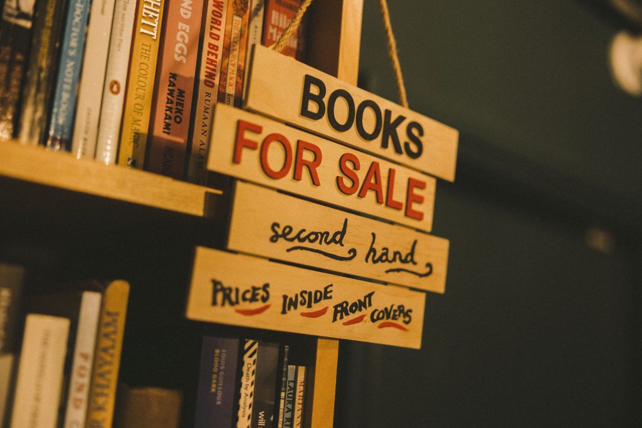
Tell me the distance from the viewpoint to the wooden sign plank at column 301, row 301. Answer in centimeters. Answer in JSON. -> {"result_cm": 63.6}
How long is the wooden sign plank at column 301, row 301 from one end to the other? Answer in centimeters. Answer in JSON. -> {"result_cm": 18.5}
